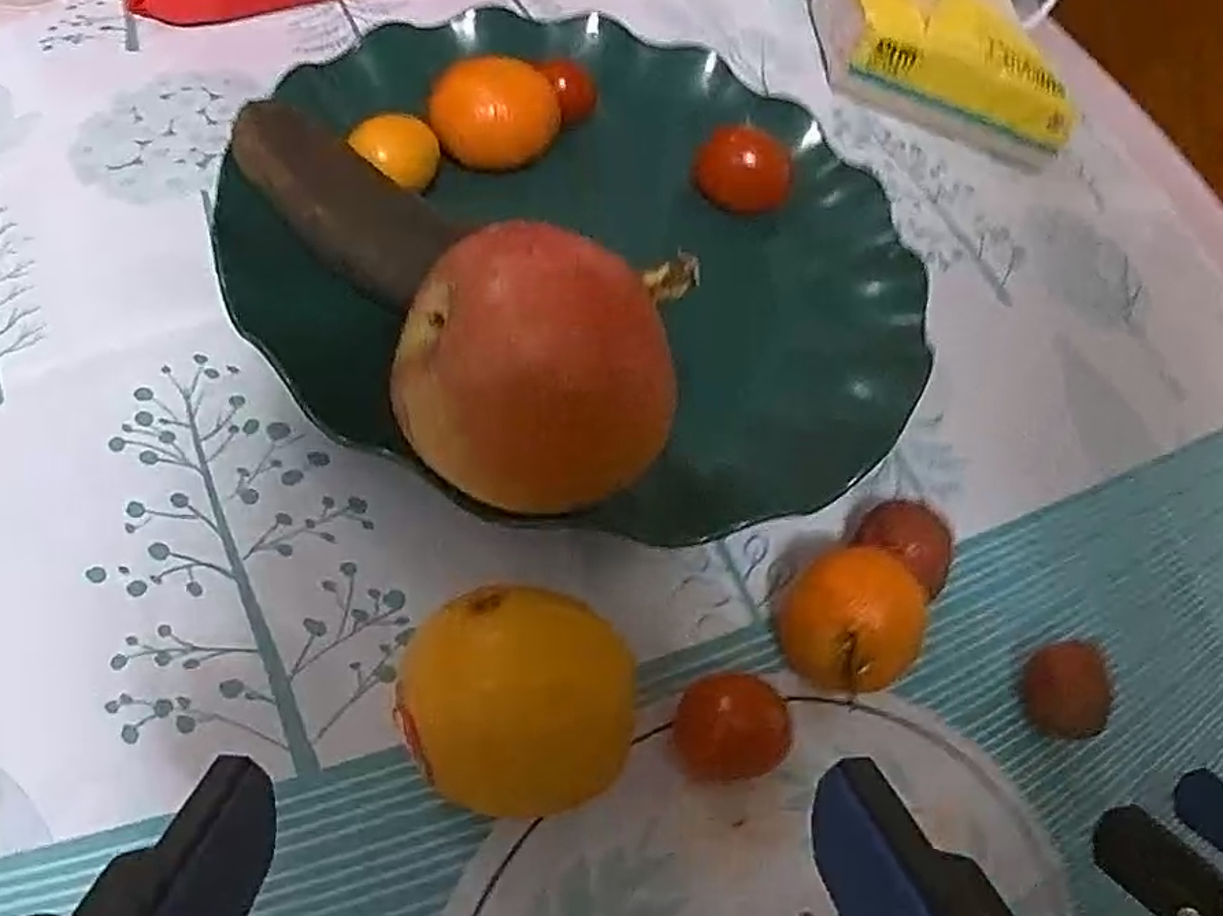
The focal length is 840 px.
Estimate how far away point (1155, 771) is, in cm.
23.6
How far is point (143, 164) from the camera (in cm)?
26.7
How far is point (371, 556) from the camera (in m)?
0.220
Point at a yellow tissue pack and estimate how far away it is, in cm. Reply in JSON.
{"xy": [951, 48], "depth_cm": 32.4}
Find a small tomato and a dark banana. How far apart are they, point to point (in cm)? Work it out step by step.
Small tomato: at (732, 726), depth ≈ 19.5 cm
Dark banana: at (334, 206), depth ≈ 22.1 cm
Offset in the image plane ≈ 17.5 cm
Depth offset = 22.1 - 19.5 = 2.6 cm
Total distance = √(offset in the image plane² + depth offset²) = √(17.5² + 2.6²) = 17.7 cm
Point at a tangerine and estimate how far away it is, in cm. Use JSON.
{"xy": [855, 619], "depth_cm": 19.9}
